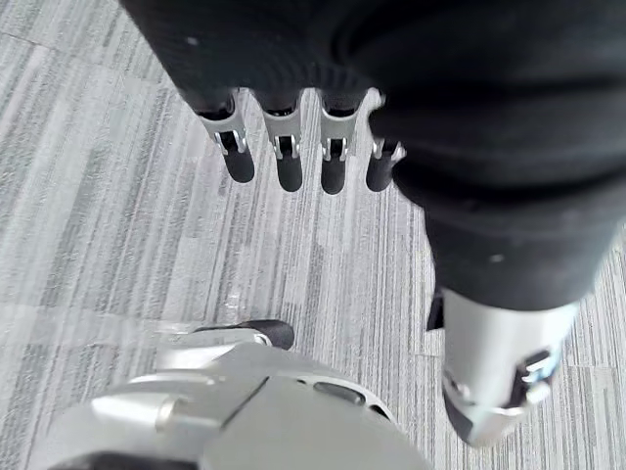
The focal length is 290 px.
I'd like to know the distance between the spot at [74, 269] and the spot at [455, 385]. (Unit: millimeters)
570

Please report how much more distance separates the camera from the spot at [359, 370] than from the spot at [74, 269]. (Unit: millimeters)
181

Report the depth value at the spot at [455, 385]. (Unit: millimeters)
108

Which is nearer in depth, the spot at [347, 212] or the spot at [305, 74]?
spot at [305, 74]

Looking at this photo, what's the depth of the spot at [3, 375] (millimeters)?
411

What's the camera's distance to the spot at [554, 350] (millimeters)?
89

